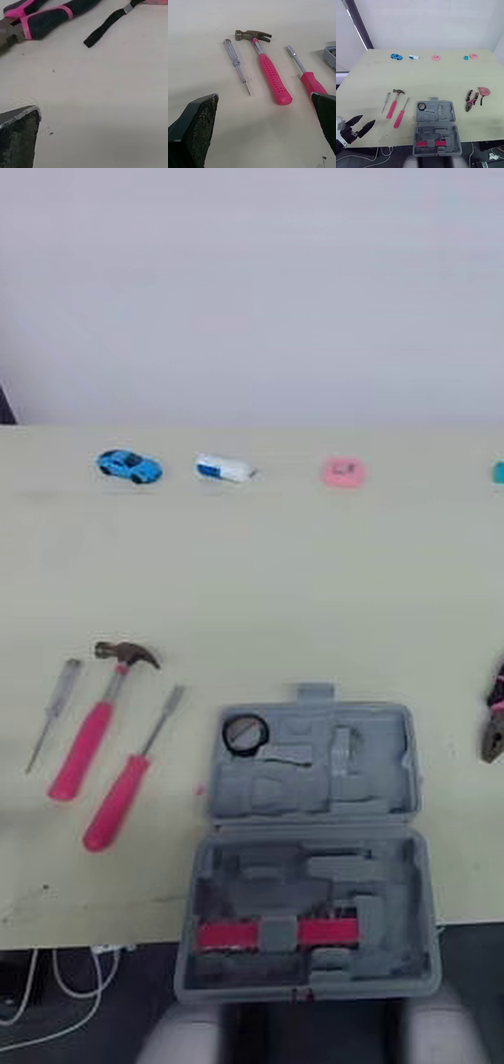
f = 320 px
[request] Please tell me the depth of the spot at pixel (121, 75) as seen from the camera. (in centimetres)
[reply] 23.5 cm
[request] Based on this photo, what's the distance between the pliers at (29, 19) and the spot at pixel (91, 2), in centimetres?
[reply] 5.9 cm
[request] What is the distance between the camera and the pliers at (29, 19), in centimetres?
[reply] 27.1 cm
